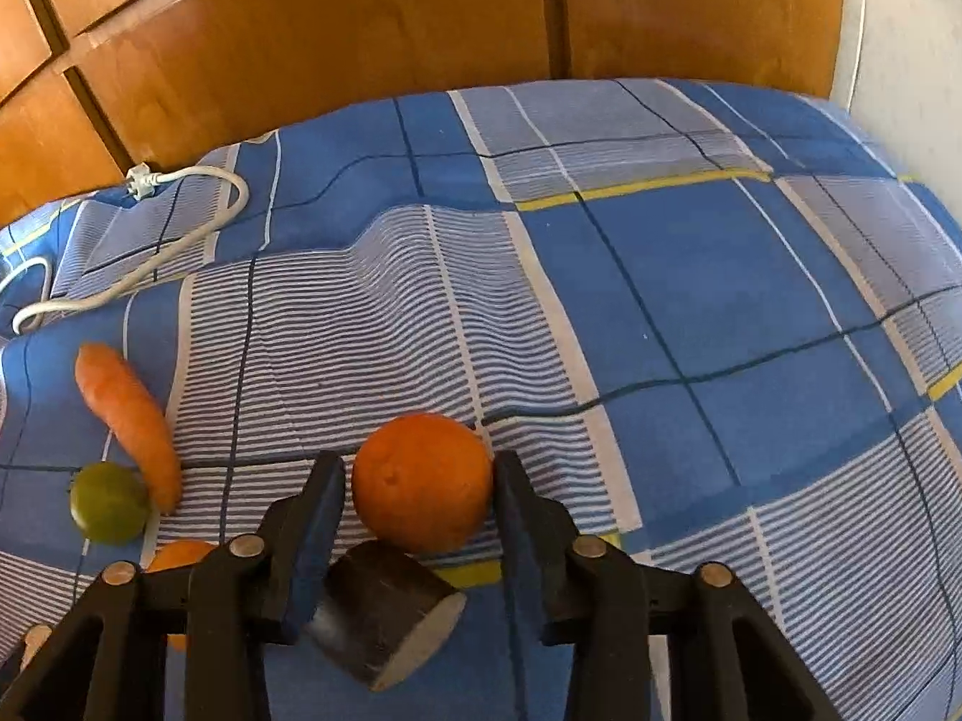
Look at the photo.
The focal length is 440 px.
Q1. How wide does the orange located at <420, 476> measure, in cm? Just the number.
A1. 3.6

Q2. Which one is deeper in the image, the orange located at <420, 476> or the blue checked bedsheet located at <727, 333>?
A2. blue checked bedsheet

Q3. How far from the camera would you say the carrot located at <109, 385> is, in cm? Just the number.
A3. 15.9

